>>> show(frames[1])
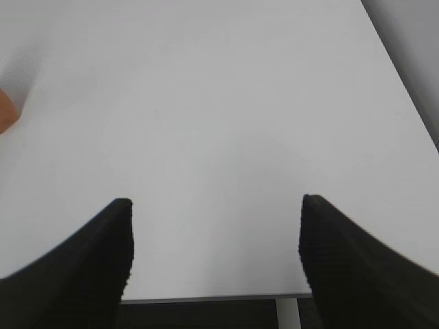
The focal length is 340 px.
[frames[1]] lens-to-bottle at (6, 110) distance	0.430 m
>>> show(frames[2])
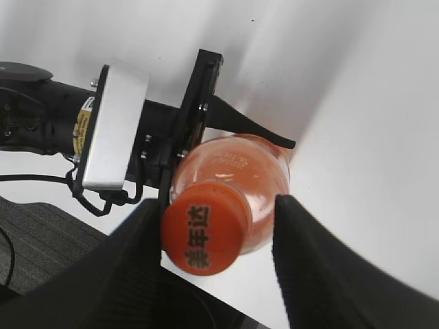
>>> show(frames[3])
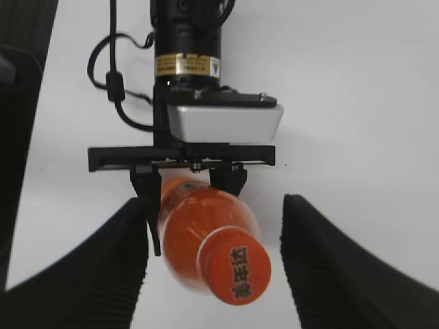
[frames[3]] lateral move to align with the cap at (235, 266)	0.008 m right
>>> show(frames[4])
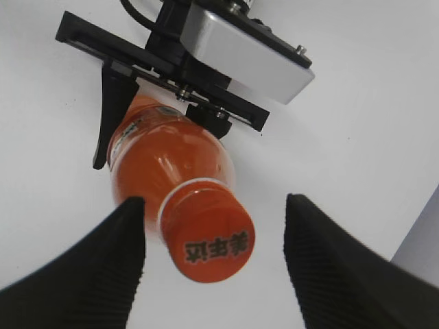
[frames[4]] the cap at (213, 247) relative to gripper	0.002 m left; 0.000 m down; 0.014 m back
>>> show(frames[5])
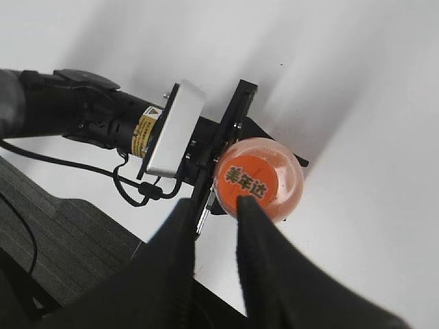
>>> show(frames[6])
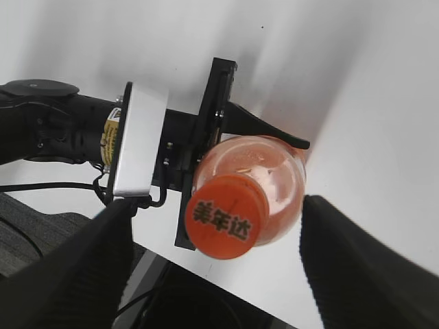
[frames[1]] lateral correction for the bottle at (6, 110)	left
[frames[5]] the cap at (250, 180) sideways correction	0.017 m right
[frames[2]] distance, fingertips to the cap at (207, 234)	0.011 m
